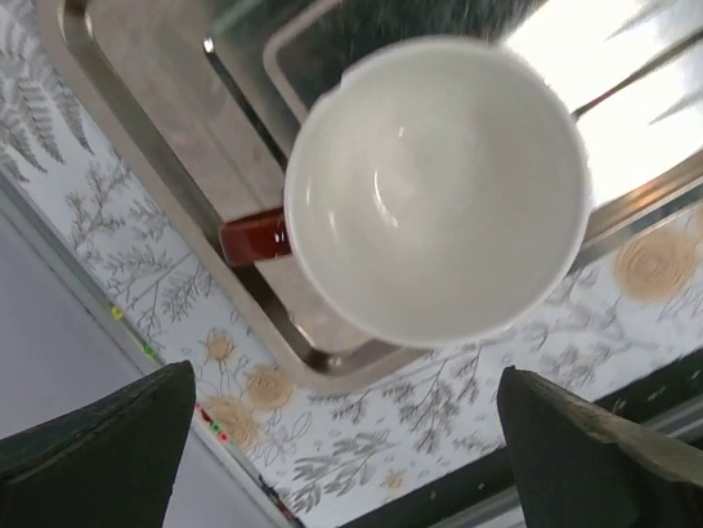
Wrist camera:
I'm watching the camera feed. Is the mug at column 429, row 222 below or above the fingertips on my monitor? Above
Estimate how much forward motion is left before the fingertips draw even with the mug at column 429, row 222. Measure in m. 0.126 metres
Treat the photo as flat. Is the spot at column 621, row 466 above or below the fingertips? Below
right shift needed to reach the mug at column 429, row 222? Yes
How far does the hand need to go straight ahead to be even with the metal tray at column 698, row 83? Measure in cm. 16.1 centimetres
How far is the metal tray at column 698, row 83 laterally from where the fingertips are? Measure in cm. 15.9 centimetres right
